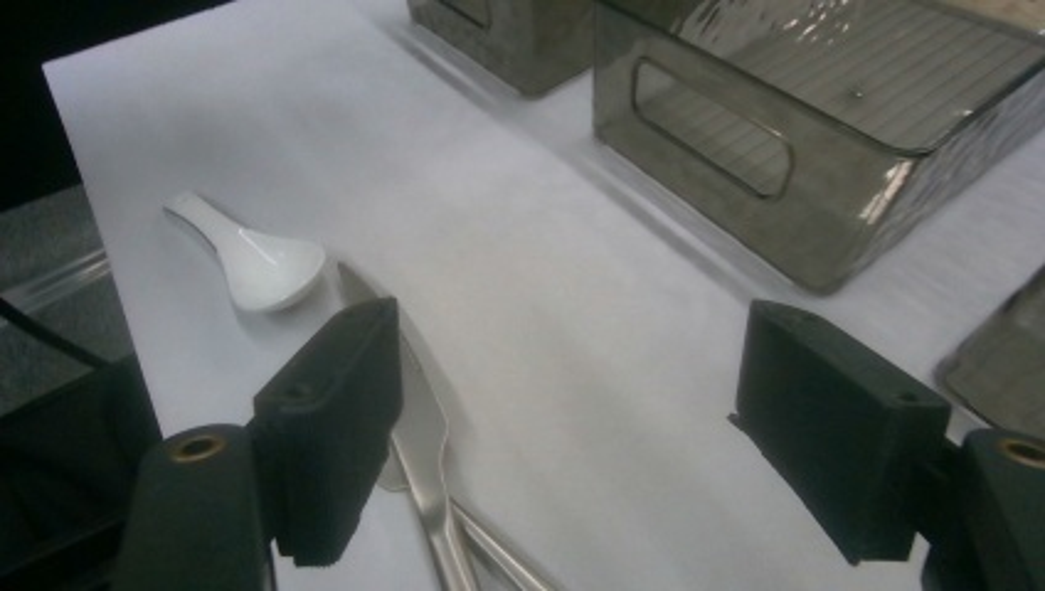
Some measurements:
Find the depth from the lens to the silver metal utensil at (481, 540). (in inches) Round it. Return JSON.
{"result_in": 7}

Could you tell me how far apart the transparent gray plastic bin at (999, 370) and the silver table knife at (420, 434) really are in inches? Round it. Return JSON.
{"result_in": 8}

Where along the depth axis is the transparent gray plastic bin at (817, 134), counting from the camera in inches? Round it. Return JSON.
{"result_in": 7}

